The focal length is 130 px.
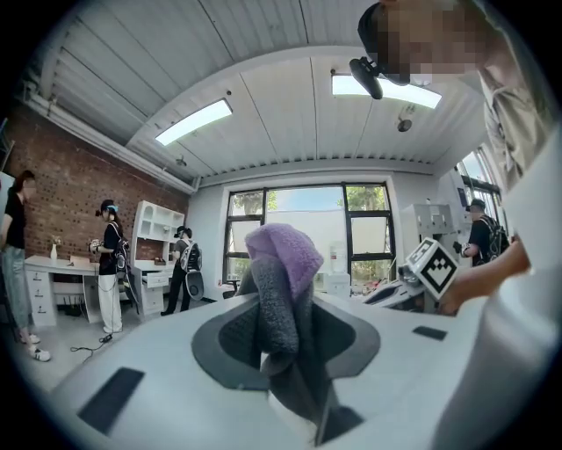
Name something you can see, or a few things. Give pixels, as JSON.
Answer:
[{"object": "cloth", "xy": [284, 257]}]

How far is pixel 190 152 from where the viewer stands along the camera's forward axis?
2.118 metres

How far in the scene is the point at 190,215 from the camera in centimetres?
313.5

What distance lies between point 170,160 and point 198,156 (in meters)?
0.759

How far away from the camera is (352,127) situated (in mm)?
1598

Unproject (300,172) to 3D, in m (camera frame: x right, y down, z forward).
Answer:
(0.384, -1.072, 2.578)

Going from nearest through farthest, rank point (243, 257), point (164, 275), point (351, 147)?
point (164, 275)
point (351, 147)
point (243, 257)

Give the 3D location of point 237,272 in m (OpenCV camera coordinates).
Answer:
(-1.032, 1.111, 2.902)

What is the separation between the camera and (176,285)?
1.687 metres

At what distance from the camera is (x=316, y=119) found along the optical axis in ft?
5.104

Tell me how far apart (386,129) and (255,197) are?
293.0 cm

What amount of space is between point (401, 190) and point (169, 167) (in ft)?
16.692

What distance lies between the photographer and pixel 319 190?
2.765m

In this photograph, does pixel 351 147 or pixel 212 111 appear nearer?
pixel 212 111

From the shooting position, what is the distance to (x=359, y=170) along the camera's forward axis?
2297 millimetres

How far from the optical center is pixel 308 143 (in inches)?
80.16

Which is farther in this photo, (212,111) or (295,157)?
(295,157)

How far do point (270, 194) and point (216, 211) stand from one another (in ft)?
4.425
